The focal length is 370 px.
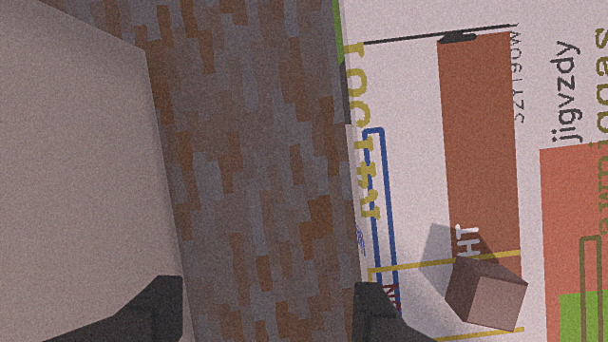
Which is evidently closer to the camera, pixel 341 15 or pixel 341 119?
pixel 341 15

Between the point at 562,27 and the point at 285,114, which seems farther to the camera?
the point at 285,114

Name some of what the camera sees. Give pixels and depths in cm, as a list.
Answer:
- block [485, 294]: 17.1 cm

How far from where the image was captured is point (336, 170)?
0.920 metres

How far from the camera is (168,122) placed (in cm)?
89.7

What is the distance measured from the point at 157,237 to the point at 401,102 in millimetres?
750

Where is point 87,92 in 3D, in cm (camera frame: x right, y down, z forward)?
(-35.2, -12.8, 61.0)

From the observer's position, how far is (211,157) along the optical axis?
2.986 ft

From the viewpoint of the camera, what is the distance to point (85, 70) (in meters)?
0.610

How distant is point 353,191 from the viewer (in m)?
0.210

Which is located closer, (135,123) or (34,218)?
(34,218)

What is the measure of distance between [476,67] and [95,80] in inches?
25.28

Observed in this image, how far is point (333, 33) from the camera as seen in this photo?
2.880 feet

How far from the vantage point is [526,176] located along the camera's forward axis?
0.189 m

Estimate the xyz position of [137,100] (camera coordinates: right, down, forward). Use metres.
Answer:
(-0.355, -0.151, 0.798)

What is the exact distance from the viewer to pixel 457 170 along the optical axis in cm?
18.8

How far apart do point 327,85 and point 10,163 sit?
63.7 centimetres

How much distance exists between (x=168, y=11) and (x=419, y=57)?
2.748 feet
